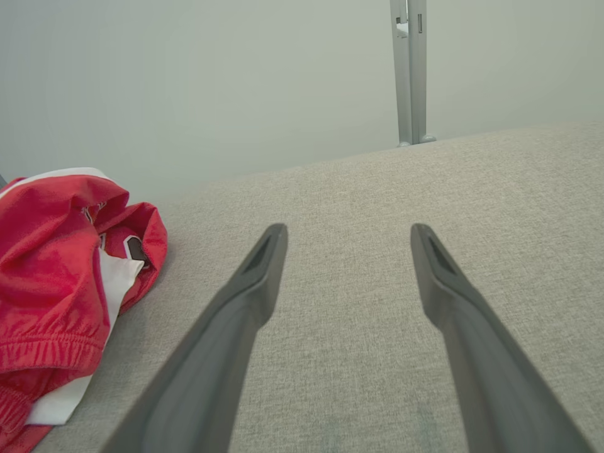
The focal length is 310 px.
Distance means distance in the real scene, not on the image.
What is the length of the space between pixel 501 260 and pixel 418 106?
57.0 centimetres

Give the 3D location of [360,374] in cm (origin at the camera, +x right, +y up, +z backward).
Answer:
(3.4, -8.6, -17.8)

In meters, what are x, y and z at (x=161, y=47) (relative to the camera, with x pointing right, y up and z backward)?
(-0.277, 0.355, -0.627)

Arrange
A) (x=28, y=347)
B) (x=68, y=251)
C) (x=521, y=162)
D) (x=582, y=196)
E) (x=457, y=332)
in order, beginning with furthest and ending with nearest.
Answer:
1. (x=521, y=162)
2. (x=582, y=196)
3. (x=68, y=251)
4. (x=28, y=347)
5. (x=457, y=332)

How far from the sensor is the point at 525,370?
2.15 inches

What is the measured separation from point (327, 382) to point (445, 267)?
0.129m

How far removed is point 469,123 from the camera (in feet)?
2.264

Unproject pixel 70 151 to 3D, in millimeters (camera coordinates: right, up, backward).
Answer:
(-535, 174, -764)

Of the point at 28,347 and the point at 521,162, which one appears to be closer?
the point at 28,347

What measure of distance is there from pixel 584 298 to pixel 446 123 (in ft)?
2.058

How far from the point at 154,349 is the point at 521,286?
25.7 centimetres

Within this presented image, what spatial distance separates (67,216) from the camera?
0.714 ft

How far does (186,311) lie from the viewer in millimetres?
253

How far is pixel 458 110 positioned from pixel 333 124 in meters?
0.298

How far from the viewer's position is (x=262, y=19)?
58.9cm

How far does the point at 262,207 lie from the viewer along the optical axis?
350mm

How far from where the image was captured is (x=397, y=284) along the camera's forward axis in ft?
0.711

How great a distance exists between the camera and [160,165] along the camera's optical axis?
0.777 meters

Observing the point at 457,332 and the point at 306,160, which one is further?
the point at 306,160

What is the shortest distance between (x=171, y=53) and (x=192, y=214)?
1.438 ft

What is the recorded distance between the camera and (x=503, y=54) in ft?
1.961

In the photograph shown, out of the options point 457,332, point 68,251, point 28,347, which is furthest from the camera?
point 68,251

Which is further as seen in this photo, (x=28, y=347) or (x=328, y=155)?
(x=328, y=155)
